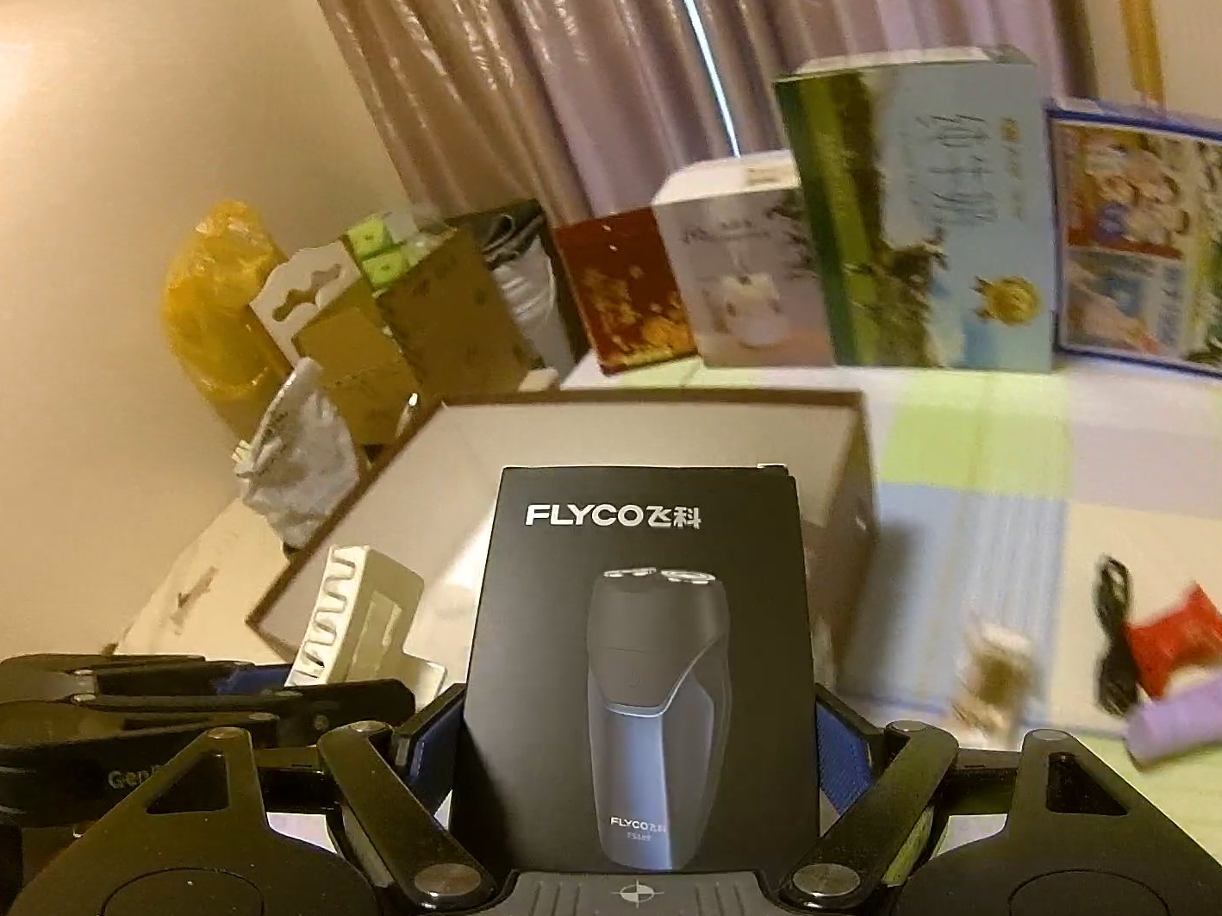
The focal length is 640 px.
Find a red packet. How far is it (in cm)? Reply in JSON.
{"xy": [1181, 642], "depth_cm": 25.5}
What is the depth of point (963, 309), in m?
0.46
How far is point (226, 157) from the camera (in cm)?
118.8
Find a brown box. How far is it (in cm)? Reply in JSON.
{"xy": [845, 461], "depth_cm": 30.7}
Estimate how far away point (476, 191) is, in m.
1.57
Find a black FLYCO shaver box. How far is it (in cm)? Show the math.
Pixel: (643, 676)
Edges: (469, 674), (812, 674)
Apparent size = 812 − 469 = 343 px
Physical size ≈ 7.0 cm
Distance = focal length × physical size / apparent size = 640 × 7.0 / 343 = 13.1 cm
